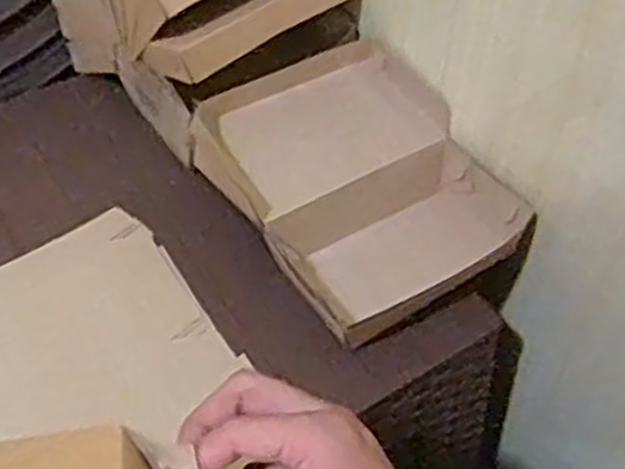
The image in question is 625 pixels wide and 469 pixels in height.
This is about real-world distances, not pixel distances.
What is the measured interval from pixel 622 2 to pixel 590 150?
0.116 metres

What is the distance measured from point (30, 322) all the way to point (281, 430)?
1.162 feet

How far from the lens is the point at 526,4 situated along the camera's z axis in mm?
594

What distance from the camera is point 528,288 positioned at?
0.717 m

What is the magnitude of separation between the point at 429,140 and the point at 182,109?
0.672 ft

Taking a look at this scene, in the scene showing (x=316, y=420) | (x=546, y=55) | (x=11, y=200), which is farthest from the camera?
(x=11, y=200)

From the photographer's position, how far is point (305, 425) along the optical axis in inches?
14.87

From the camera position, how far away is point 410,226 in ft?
2.350

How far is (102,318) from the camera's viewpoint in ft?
2.204

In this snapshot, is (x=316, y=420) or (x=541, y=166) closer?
(x=316, y=420)

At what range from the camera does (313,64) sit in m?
0.756

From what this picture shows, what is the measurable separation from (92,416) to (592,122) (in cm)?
40.4

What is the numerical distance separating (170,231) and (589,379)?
36.7 centimetres

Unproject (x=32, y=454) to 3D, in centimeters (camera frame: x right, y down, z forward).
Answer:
(-13.0, 10.2, 41.0)

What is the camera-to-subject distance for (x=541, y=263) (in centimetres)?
68.9

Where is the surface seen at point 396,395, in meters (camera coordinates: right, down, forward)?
(0.065, 0.124, 0.670)

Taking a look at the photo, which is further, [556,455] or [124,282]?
[556,455]

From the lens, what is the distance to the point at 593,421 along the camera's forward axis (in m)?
0.721

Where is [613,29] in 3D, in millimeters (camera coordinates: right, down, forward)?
(186, -127, 530)

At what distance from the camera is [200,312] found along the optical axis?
67.1cm

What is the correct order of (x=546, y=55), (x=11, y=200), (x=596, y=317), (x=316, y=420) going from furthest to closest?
(x=11, y=200), (x=596, y=317), (x=546, y=55), (x=316, y=420)

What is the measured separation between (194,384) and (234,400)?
220mm
